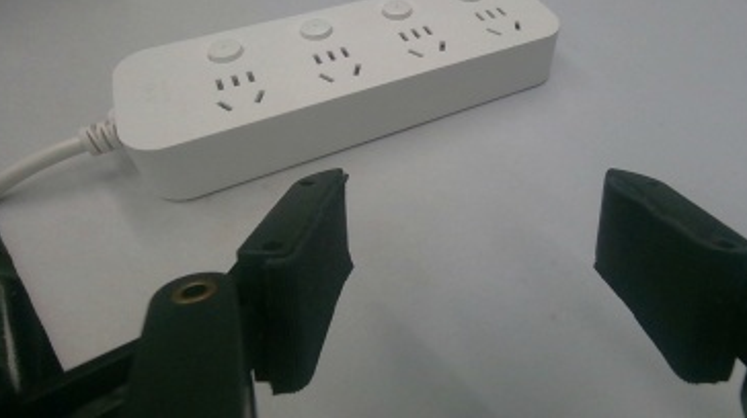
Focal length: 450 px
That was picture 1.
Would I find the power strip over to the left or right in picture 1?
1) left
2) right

1) left

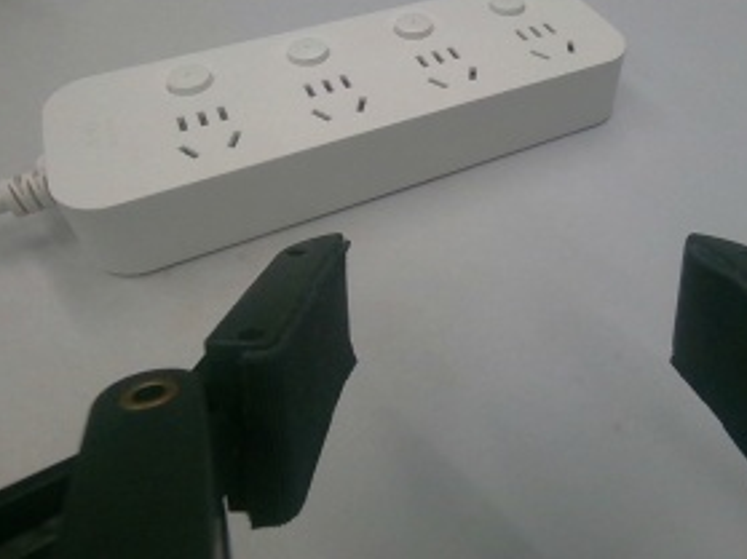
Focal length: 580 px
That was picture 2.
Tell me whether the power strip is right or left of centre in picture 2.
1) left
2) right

1) left

